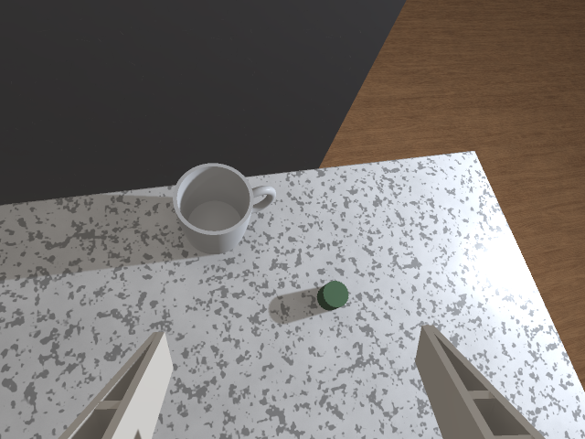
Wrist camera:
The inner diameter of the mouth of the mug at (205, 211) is 7.1 cm.
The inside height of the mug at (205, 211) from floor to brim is 7.8 cm.
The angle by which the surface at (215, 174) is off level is 89°.
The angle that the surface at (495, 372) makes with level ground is 0°.
